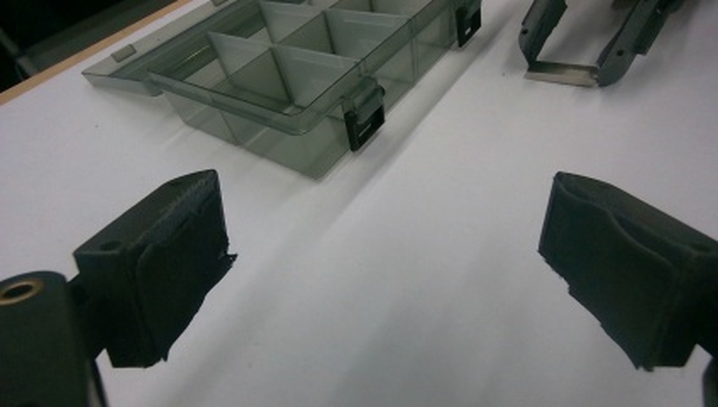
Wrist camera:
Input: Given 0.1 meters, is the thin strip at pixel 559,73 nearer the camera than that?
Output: nope
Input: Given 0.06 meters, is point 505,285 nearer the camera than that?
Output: nope
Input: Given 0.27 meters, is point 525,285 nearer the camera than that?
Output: yep
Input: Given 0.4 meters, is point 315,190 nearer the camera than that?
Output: yep
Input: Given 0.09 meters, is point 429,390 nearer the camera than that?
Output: nope
